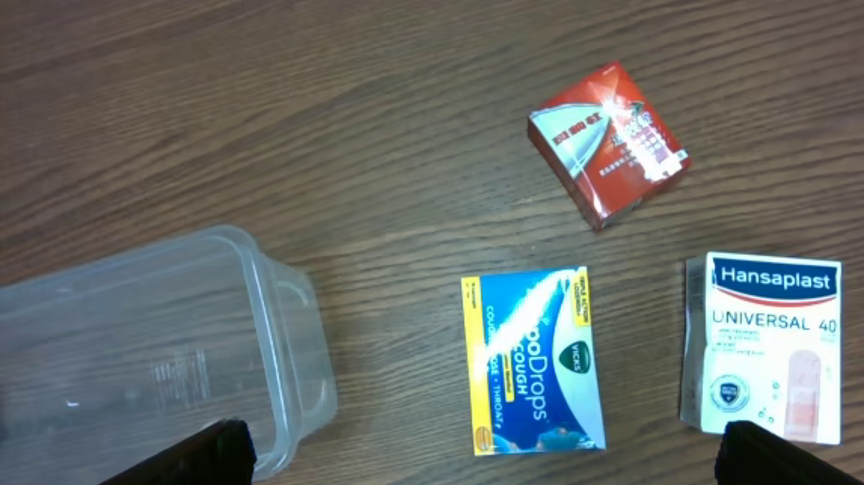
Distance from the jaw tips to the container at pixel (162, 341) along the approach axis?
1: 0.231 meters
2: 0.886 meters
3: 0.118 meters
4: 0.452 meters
1: 0.231 meters
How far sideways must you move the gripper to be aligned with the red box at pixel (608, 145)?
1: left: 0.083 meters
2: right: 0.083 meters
2: right: 0.083 meters
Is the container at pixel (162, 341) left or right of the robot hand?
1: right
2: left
2: left
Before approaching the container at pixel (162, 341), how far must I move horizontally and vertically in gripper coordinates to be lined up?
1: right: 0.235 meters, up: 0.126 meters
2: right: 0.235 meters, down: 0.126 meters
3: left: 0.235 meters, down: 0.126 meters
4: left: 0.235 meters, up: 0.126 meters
3: left: 0.235 meters, down: 0.126 meters
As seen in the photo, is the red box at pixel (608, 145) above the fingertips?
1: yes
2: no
1: yes
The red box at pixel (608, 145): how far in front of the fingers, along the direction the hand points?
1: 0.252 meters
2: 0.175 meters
1: 0.252 meters
